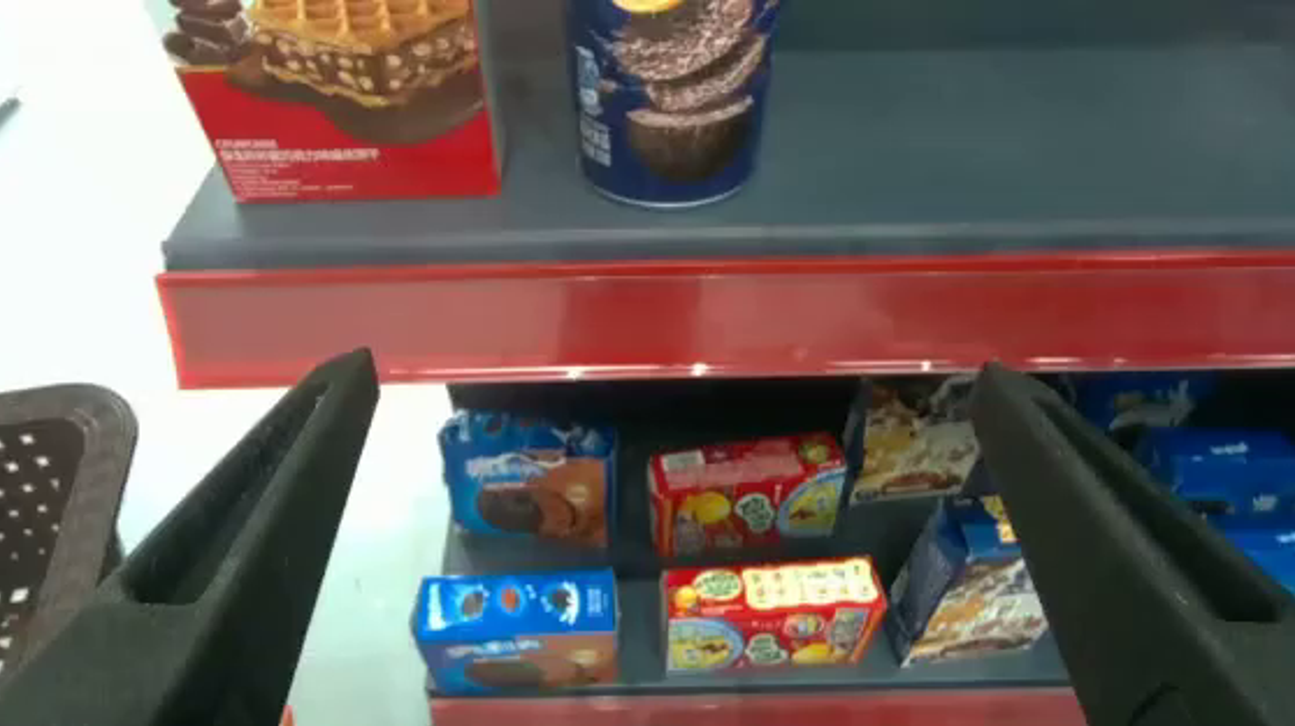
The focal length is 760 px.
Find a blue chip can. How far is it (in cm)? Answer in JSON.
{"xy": [669, 93], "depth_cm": 23.5}
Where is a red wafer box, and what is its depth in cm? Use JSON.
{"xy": [346, 93], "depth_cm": 23.8}
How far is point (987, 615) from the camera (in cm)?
51.1
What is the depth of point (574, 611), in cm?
52.1
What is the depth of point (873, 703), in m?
0.555
